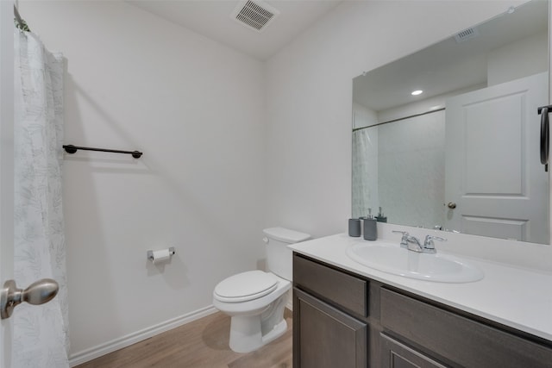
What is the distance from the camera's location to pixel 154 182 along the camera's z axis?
1753 mm

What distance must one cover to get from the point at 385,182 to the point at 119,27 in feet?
6.98

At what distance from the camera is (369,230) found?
4.42 feet

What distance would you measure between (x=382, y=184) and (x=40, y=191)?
6.02ft

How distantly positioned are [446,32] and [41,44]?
2.10 metres

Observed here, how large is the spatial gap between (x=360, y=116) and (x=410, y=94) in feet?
1.02

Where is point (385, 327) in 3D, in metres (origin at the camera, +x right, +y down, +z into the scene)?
(0.41, 0.54, 0.85)

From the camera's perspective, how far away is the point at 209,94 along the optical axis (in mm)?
2018

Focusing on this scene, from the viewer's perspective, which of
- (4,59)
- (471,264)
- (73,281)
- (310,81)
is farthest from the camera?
(310,81)

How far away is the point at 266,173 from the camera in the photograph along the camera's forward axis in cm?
240

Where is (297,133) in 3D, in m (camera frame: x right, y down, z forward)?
(0.19, -0.45, 2.00)

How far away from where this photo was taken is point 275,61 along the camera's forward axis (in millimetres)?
2252

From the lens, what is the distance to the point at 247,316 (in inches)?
60.7

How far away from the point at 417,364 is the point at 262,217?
1.75 metres

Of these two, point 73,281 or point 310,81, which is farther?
point 310,81

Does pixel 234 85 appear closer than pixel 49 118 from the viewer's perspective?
No

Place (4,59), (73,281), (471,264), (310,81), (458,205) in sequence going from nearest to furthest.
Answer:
(4,59) → (471,264) → (458,205) → (73,281) → (310,81)

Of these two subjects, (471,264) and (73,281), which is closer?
(471,264)

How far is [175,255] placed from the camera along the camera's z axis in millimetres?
1833

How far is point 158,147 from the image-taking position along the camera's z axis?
1770 mm

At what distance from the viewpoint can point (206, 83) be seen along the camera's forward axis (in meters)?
2.00

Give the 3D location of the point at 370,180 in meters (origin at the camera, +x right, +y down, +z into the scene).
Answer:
(0.63, -0.02, 1.50)

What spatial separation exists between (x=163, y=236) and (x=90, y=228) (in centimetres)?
46
